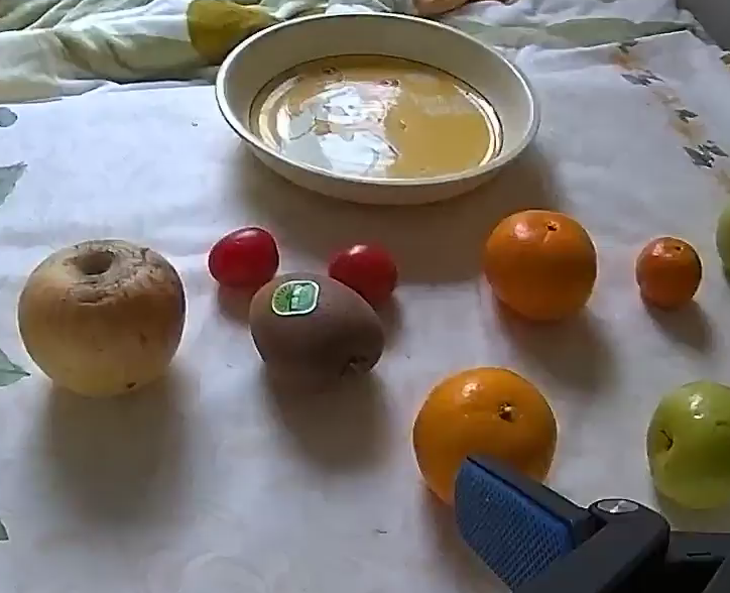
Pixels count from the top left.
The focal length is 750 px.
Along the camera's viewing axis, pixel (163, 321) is 296 mm out.
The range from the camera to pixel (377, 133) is 456 mm.
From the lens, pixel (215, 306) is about 360 mm away.
